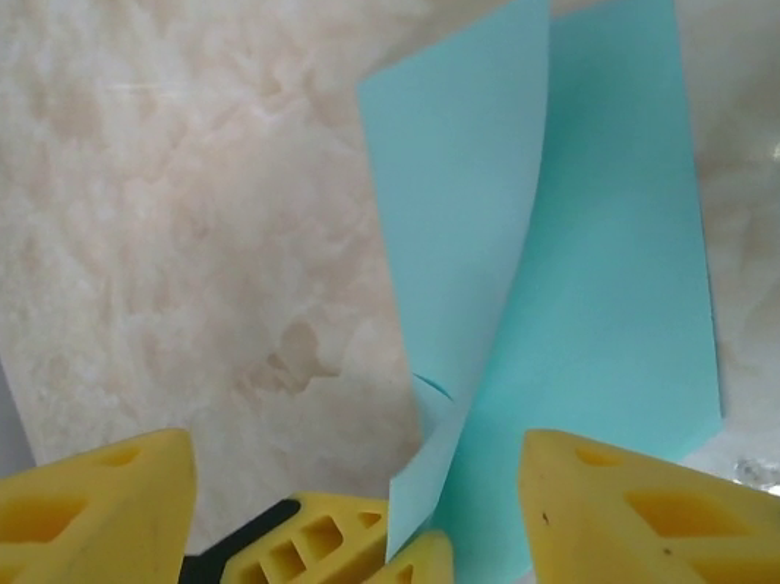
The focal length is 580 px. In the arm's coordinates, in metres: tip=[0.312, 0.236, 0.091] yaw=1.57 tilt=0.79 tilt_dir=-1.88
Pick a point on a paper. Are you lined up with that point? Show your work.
Paper: pixel (603, 349)
Where the gripper would land if lowered straight down: (574, 319)
Gap right in the image ≈ 0.008 m
Gap up in the image ≈ -0.007 m
Image right, in the arm's axes = (cos(yaw), sin(yaw)) = (cos(1.57), sin(1.57)) = (0.001, 1.000)
Image up, in the arm's axes = (-sin(yaw), cos(yaw)) = (-1.000, 0.001)
Move = gap right · image right + gap up · image up = 0.008 · (0.001, 1.000) + (-0.007) · (-1.000, 0.001) = (0.007, 0.008) m
Goal = tip + move = (0.312, 0.236) + (0.007, 0.008) = (0.319, 0.244) m
Distance to move = √(0.007² + 0.008²) = 0.011 m
Lined up (within 0.02 m)? 0.011 < 0.02, so yes
